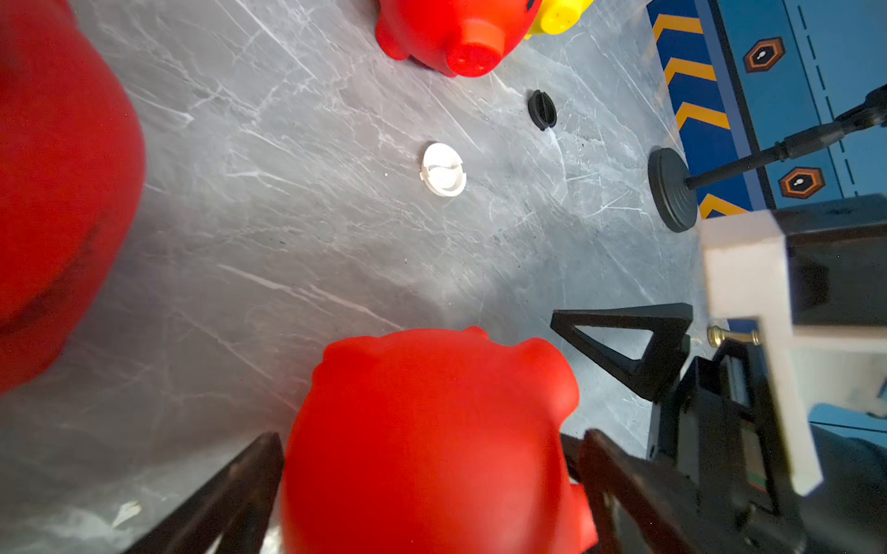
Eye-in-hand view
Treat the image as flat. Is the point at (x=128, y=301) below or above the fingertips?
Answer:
Above
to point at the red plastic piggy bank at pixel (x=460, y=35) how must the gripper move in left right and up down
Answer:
Right 0.015 m and up 0.120 m
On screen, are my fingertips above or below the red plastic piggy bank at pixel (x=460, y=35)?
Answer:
Below
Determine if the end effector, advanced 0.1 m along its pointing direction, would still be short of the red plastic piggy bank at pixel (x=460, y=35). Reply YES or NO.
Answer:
YES
